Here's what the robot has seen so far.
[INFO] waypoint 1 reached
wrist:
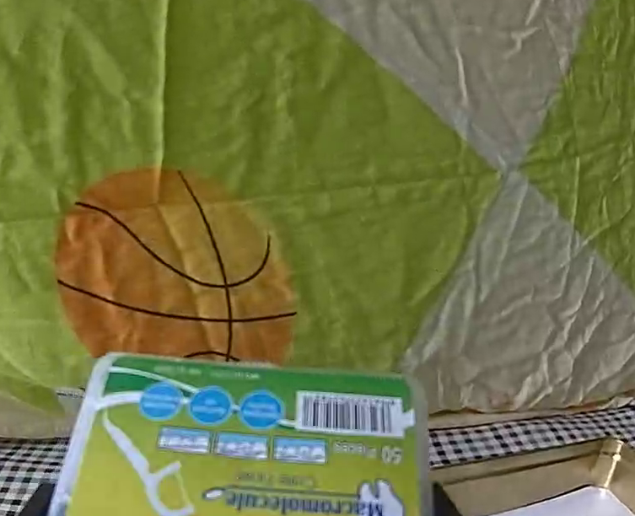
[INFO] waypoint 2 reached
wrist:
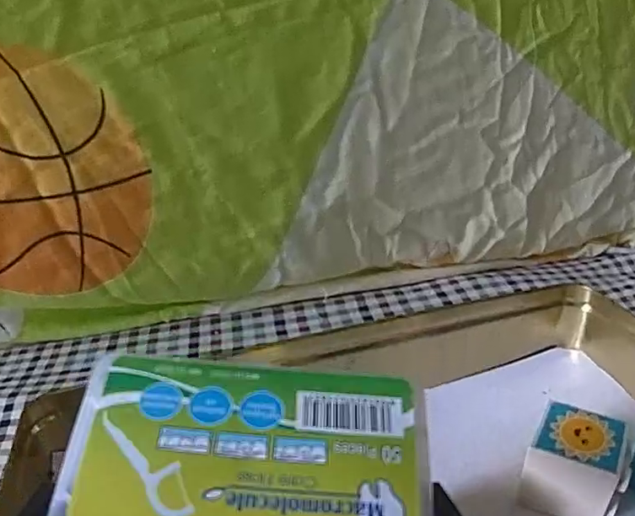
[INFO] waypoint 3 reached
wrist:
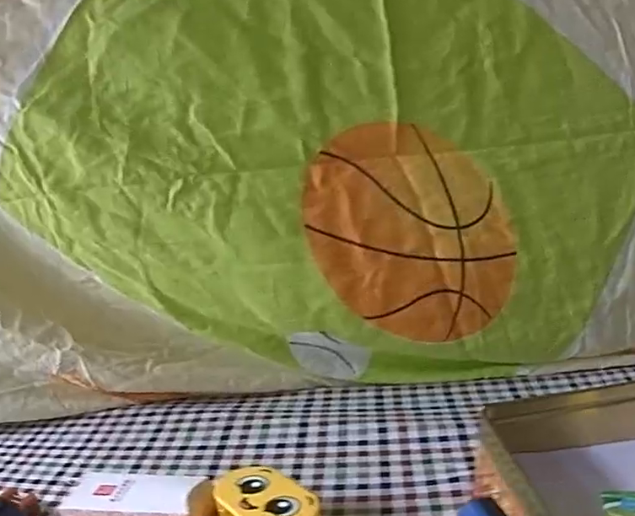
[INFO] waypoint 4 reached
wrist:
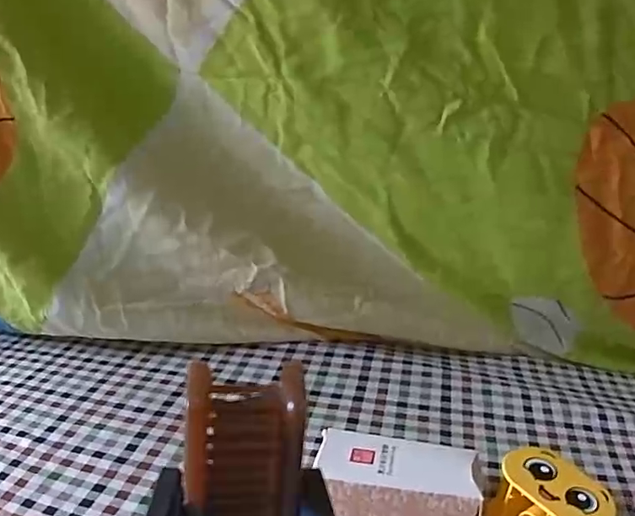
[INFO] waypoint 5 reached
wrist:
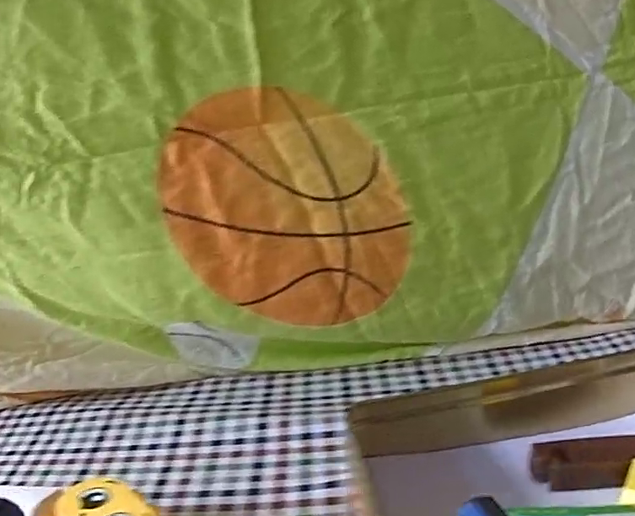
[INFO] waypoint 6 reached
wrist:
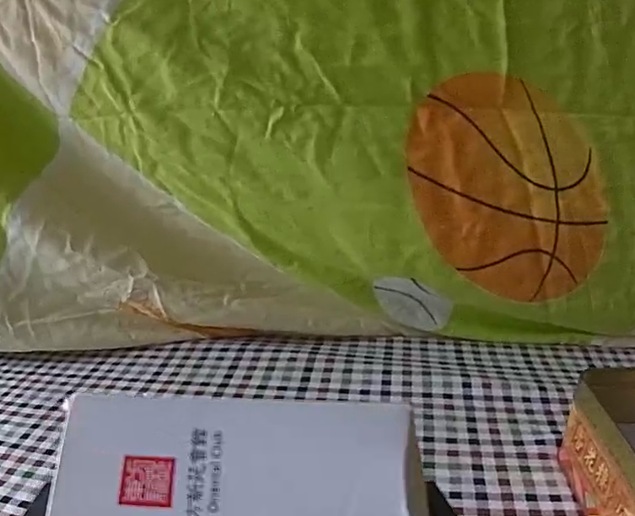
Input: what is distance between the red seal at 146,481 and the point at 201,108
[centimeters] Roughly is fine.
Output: 29
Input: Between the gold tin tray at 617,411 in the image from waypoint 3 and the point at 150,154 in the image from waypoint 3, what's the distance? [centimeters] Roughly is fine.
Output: 35
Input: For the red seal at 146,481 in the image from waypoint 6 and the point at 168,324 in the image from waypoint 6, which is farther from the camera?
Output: point at 168,324 in the image from waypoint 6
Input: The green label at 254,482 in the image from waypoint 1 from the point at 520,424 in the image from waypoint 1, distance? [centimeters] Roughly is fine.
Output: 39
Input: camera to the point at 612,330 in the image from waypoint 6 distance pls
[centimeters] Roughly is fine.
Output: 38
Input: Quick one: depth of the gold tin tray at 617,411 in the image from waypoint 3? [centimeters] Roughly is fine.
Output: 28
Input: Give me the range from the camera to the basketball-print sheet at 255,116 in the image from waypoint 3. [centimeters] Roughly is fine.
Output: 34
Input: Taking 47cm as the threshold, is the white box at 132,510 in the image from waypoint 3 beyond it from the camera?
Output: No.
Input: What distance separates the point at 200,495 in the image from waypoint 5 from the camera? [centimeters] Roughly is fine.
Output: 26
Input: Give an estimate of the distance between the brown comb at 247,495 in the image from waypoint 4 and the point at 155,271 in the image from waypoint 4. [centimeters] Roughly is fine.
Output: 28
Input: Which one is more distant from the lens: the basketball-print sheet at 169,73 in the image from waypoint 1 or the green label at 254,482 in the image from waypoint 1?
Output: basketball-print sheet
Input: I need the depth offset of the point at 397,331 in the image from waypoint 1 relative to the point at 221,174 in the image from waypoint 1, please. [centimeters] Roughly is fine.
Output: 5
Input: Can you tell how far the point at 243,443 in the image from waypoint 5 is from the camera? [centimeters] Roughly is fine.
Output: 30
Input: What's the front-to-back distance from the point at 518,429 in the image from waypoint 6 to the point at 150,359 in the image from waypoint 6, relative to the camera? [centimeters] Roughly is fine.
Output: 10
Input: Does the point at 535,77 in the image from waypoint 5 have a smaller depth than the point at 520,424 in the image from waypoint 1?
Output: Yes.
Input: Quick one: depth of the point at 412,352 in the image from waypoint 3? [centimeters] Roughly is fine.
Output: 39
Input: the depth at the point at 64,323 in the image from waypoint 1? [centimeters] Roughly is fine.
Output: 30
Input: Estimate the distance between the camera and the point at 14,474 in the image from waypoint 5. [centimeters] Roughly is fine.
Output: 28
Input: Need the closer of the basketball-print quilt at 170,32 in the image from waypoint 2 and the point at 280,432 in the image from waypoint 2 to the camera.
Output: point at 280,432 in the image from waypoint 2
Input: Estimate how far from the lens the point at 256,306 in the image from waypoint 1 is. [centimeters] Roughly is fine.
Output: 34
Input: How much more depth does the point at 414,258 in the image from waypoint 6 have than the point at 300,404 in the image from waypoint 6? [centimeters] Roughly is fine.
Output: 25
